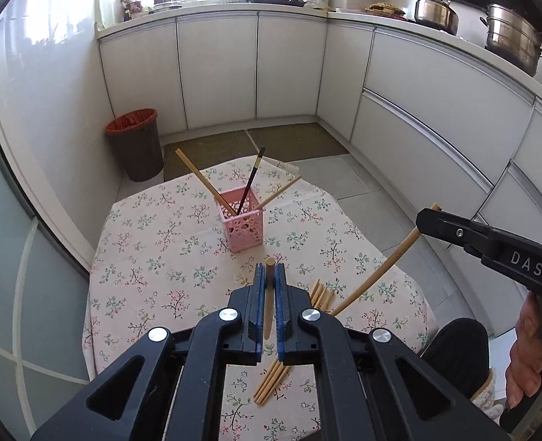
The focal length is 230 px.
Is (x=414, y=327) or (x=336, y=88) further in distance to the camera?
(x=336, y=88)

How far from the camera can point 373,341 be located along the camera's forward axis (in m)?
0.063

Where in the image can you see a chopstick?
(269, 306)

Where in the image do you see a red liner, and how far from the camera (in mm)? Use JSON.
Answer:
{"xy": [132, 121], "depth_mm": 910}

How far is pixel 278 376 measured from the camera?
0.293 meters

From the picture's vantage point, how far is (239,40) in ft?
2.824

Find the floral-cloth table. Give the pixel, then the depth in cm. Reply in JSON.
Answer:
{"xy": [154, 269], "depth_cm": 41.0}

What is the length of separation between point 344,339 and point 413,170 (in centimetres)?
91.3

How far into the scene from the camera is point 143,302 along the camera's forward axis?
1.182ft

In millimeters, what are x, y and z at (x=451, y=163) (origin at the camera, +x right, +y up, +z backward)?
(614, 188, -568)

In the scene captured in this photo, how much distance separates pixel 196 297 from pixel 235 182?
0.310 meters

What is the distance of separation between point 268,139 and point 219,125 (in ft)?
0.983

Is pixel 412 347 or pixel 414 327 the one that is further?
pixel 414 327

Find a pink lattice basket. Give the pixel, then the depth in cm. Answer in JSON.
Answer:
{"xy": [239, 223], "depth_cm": 39.3}

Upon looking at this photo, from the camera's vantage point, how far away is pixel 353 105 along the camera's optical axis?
3.233 feet

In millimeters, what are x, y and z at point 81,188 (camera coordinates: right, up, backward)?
(-662, 106, -580)

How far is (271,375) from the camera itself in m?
0.294

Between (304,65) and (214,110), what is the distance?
57.5cm

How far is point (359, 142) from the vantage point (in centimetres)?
104.6

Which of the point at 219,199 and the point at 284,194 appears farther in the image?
the point at 284,194

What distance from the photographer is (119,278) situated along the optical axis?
0.386 m
